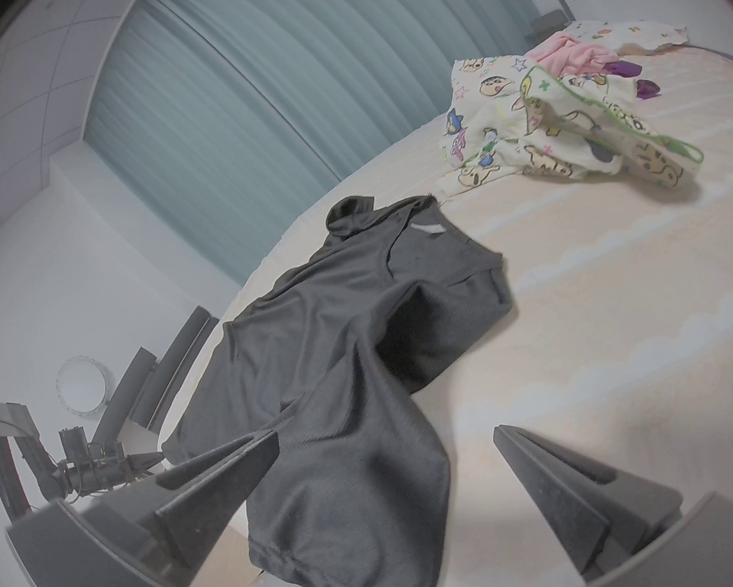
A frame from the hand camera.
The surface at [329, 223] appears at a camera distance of 38.2 centimeters.
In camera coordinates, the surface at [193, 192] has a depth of 174.5 centimeters.
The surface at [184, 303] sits 195.3 centimeters from the camera.
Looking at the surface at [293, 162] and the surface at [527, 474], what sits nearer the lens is the surface at [527, 474].
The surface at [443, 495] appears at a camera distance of 8.1 centimeters.
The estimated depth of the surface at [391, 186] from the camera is 48.6 centimeters.
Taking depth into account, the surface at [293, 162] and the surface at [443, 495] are 187.9 centimeters apart.
